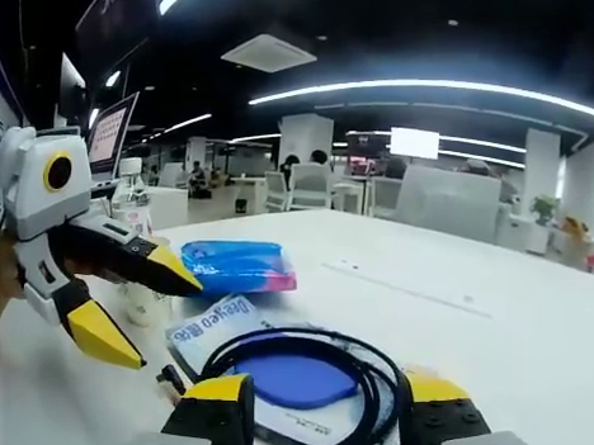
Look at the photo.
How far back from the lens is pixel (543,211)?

2.107 m

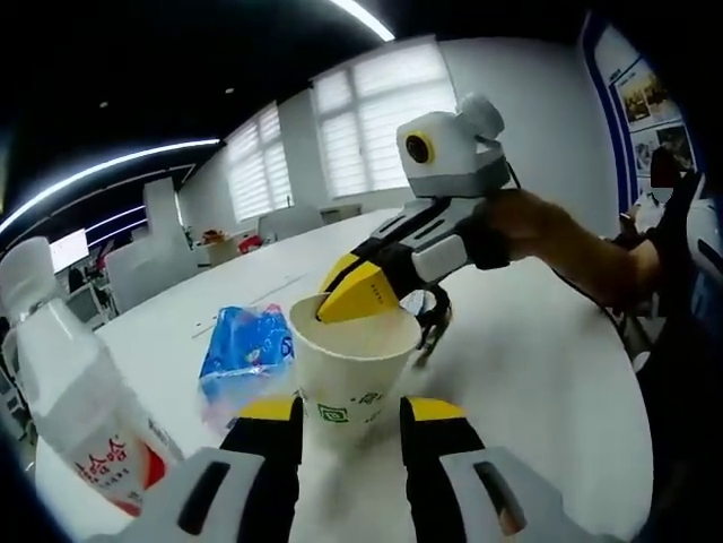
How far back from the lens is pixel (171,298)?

0.575 m

